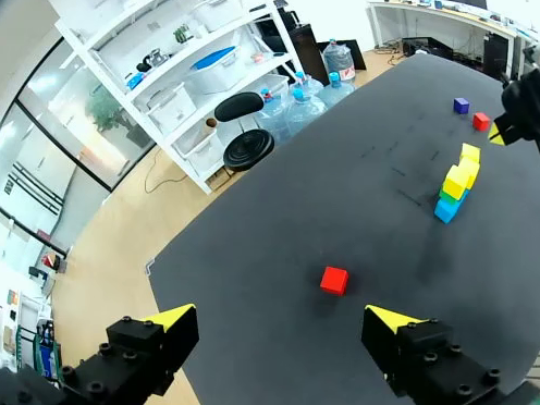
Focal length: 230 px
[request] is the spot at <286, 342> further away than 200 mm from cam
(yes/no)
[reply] Yes
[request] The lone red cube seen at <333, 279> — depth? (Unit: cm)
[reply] 28.9 cm
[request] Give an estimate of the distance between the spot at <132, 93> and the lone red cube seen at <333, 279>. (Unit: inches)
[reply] 55.4 in
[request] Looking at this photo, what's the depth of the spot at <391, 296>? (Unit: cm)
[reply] 26.7 cm
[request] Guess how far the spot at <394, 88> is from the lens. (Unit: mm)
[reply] 520 mm
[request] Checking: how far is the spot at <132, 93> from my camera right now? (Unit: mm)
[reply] 1061 mm
